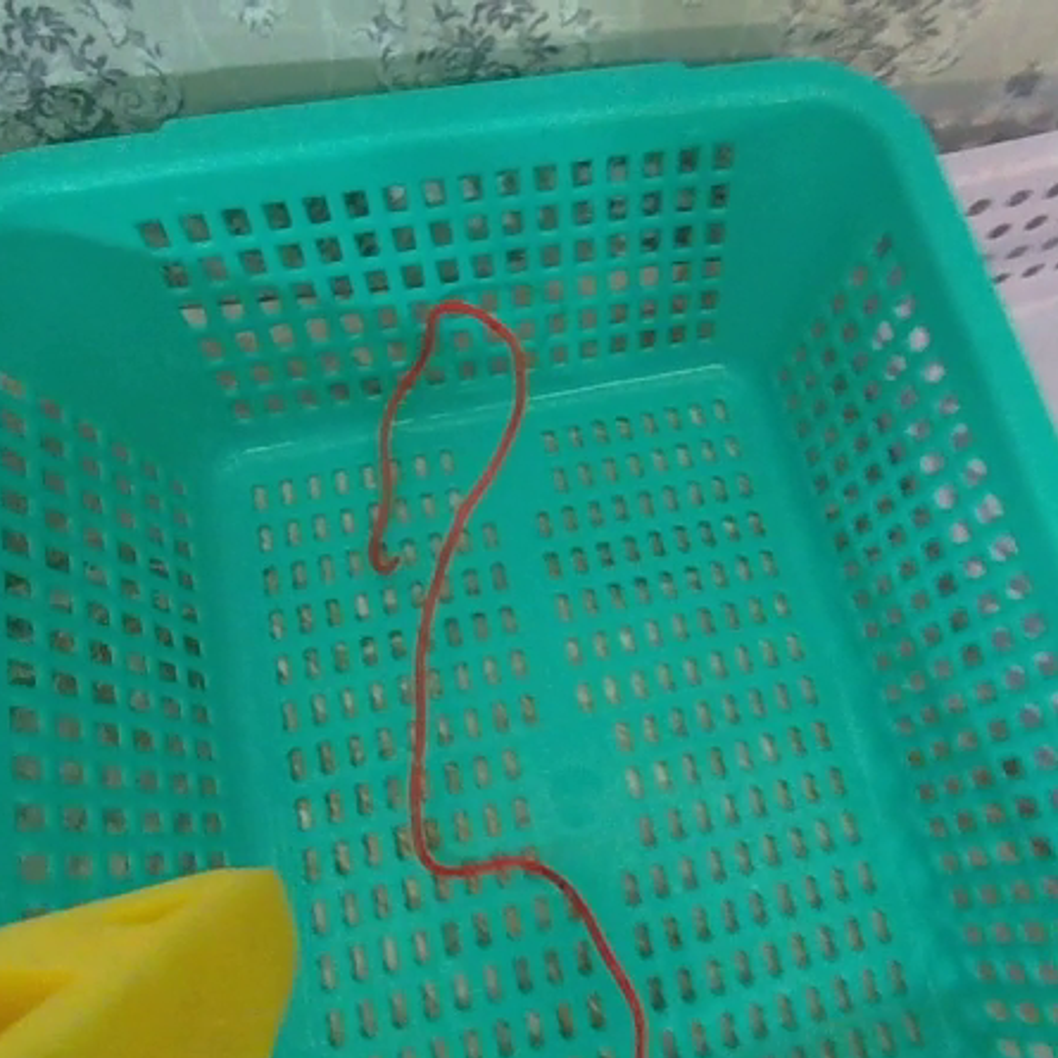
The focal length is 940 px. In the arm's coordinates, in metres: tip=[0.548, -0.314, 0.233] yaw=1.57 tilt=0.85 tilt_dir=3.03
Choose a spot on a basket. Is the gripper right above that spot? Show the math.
Basket: at (490, 117)
Where the gripper would land: (596, 946)
Offset right in the picture: about -0.039 m
Offset up in the picture: about 0.201 m
Picture right, in the arm's axes = (cos(yaw), sin(yaw)) = (cos(1.57), sin(1.57)) = (0.001, 1.000)
Picture up, in the arm's axes = (-sin(yaw), cos(yaw)) = (-1.000, 0.001)
Move = offset right * picture right + offset up * picture up = -0.039 * (0.001, 1.000) + 0.201 * (-1.000, 0.001) = (-0.201, -0.039) m
Goal = tip + move = (0.548, -0.314) + (-0.201, -0.039) = (0.347, -0.353) m
Length of the move = sqrt((-0.201)^2 + (-0.039)^2) = 0.205 m
Lined up (within 0.02 m)? 0.205 >= 0.02, so no
